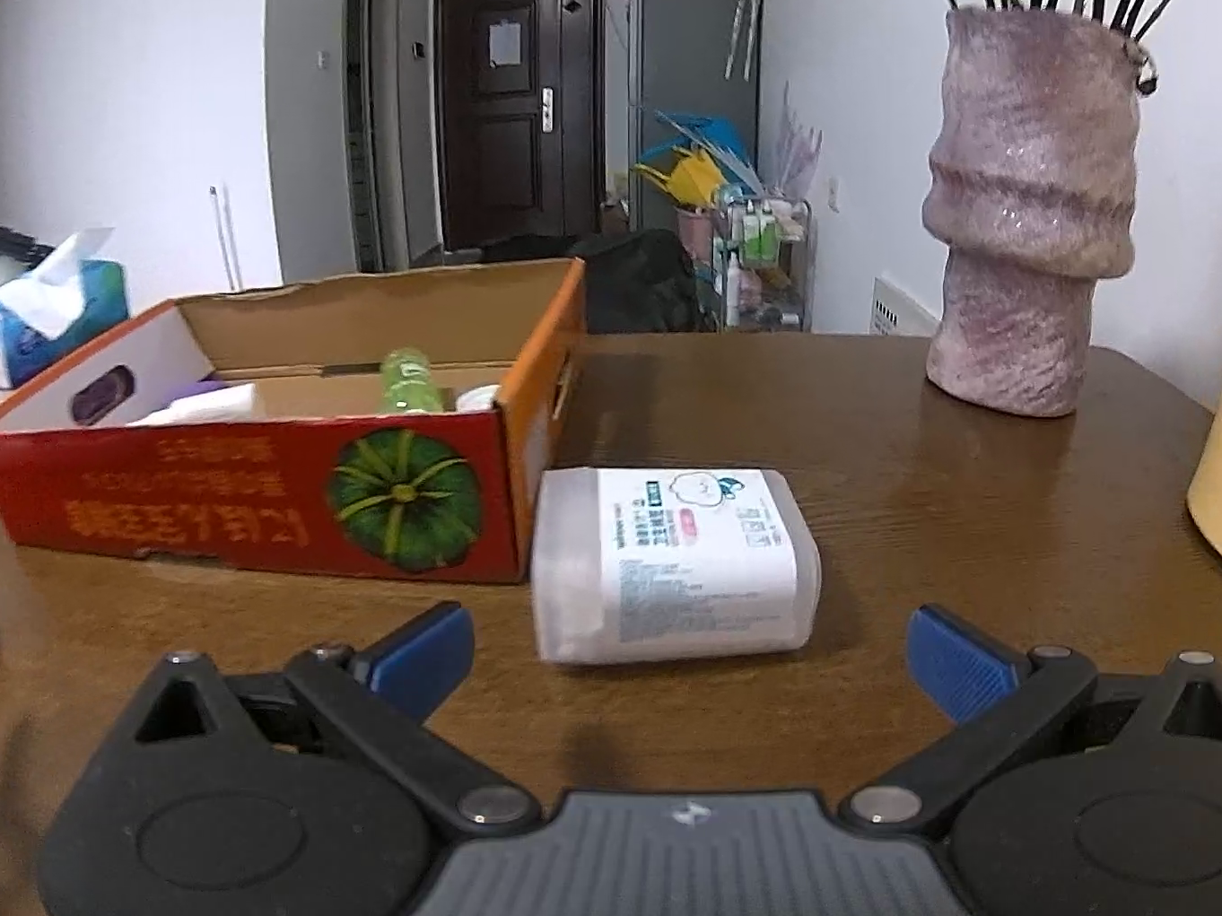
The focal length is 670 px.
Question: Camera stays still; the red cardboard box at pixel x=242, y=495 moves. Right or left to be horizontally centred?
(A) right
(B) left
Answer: (A)

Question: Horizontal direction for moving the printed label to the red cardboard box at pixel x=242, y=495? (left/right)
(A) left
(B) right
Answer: (A)

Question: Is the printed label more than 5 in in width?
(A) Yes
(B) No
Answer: (B)

